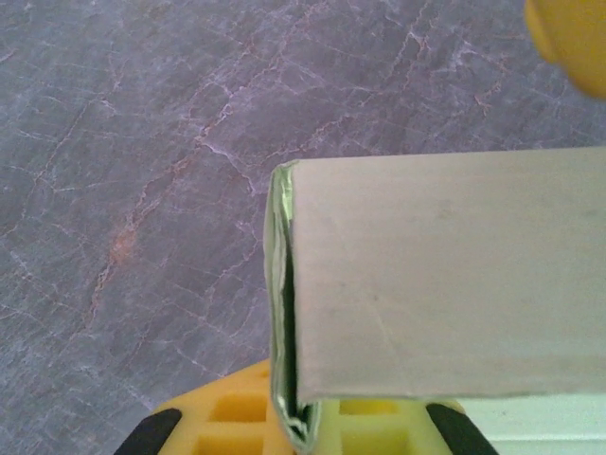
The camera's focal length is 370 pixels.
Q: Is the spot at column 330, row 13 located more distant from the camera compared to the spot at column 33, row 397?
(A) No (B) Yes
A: (B) Yes
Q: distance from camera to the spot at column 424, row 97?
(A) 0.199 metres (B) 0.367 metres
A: (A) 0.199 metres
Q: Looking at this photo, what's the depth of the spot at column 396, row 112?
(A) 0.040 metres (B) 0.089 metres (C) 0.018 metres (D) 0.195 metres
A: (D) 0.195 metres
